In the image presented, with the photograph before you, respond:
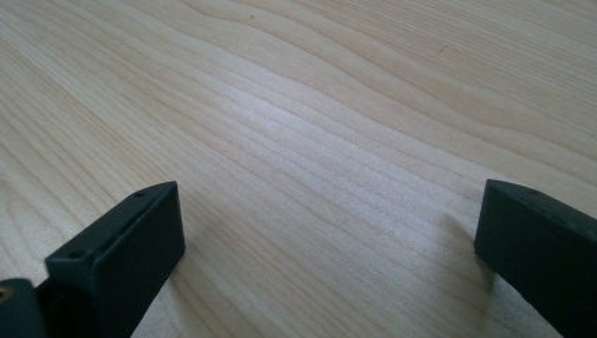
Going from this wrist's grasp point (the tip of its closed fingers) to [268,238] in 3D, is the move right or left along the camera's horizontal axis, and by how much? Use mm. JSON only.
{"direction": "left", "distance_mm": 18}

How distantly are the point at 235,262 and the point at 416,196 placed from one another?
62 mm

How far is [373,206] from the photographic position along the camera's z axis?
0.101m

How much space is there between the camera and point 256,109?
4.74 inches

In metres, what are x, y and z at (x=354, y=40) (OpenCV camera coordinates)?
(0.025, -0.058, 0.138)

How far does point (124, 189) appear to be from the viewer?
0.105 m

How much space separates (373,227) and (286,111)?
54mm

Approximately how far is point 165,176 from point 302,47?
0.080 m

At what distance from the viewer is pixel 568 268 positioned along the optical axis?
0.057m

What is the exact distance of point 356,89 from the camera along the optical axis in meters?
0.124

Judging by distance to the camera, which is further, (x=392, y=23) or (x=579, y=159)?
(x=392, y=23)

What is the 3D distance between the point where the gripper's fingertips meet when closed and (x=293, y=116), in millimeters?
30

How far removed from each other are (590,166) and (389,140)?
0.070 meters

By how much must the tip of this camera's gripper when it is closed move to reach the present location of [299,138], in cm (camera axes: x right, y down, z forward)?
(-0.8, -1.8, 0.1)

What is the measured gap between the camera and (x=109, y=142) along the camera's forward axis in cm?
11.4

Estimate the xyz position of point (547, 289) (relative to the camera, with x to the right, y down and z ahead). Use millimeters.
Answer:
(49, 24, 60)

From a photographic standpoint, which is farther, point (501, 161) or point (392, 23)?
point (392, 23)

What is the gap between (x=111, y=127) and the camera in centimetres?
11.7

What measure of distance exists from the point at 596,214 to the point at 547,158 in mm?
22

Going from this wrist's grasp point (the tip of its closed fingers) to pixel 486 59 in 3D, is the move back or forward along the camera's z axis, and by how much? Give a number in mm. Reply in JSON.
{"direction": "forward", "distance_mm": 19}

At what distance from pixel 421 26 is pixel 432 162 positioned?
0.073 metres

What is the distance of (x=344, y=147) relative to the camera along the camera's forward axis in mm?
112

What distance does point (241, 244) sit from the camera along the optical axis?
96mm

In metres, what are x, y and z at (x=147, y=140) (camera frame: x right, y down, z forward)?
(-0.056, -0.011, 0.114)
